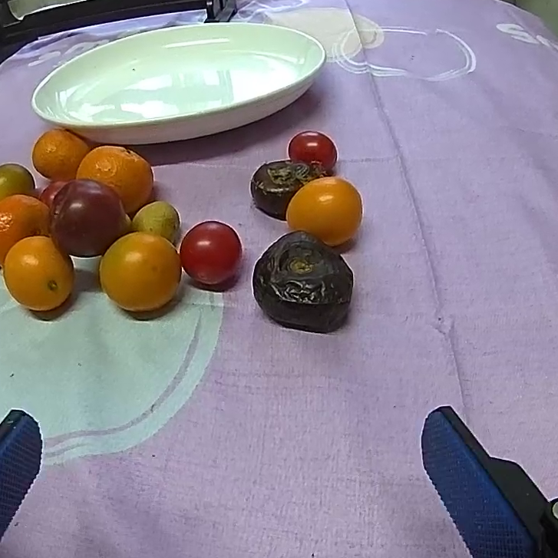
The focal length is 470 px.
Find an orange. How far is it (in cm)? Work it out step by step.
Pixel: (139, 271)
Edge pixels: (99, 272), (180, 272)
Span in the image = 180 - 99 = 81 px
Physical span: about 3.8 cm
Distance = focal length * physical span / span in the image = 470 * 3.8 / 81 = 22.0 cm
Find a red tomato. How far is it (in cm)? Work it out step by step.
Pixel: (212, 250)
Edge pixels: (199, 283), (221, 223)
Span in the image = sqrt((221 - 199)^2 + (283 - 223)^2) = 64 px
Physical span: about 3.0 cm
Distance = focal length * physical span / span in the image = 470 * 3.0 / 64 = 22.0 cm
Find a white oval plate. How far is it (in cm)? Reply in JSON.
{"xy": [173, 84], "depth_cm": 40.9}
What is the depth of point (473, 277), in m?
0.213
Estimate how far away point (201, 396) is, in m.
0.189
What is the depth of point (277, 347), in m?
0.201
